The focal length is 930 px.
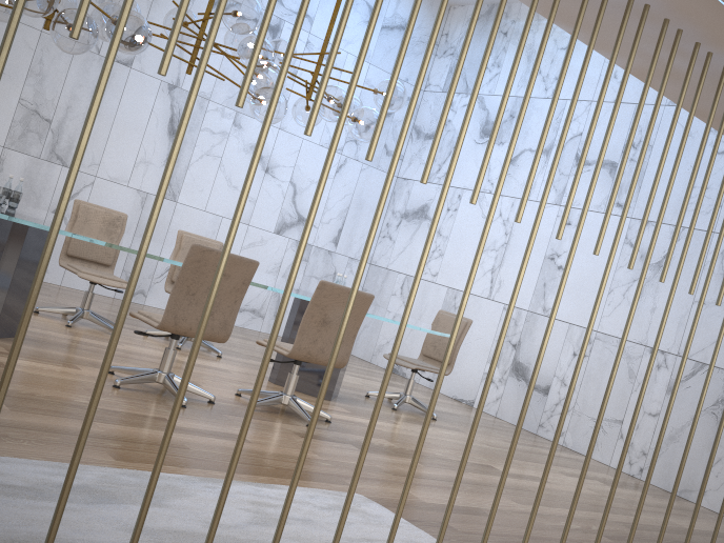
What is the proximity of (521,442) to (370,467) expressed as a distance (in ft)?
11.8

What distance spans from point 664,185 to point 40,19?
663cm

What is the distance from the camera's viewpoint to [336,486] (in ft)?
16.3

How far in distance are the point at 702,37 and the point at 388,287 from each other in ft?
28.6

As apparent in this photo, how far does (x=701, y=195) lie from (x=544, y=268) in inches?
254

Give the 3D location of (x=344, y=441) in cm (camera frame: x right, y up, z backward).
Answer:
(-11, -114, -632)

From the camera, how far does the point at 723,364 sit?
849cm

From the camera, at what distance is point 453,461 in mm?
6802

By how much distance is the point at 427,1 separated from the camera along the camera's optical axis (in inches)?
495

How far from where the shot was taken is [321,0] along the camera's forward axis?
11604mm

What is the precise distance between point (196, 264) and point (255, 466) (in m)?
1.46

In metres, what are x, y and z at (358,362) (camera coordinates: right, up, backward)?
(-0.04, -1.16, -11.90)

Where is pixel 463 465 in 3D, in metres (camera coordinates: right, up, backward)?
(0.37, -0.71, -3.40)

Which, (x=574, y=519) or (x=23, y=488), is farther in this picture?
(x=574, y=519)

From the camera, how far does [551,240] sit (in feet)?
34.2

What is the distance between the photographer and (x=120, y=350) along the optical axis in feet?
23.8

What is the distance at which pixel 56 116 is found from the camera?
1000 cm

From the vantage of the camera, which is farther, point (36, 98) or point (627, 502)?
point (36, 98)

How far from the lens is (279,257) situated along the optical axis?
11.9m

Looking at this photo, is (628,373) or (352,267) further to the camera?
(352,267)

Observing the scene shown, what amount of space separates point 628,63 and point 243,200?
68.4 inches

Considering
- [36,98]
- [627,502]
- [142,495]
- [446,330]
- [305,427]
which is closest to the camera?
[142,495]

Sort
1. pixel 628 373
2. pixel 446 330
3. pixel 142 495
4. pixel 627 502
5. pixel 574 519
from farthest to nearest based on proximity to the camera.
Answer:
1. pixel 628 373
2. pixel 446 330
3. pixel 627 502
4. pixel 574 519
5. pixel 142 495
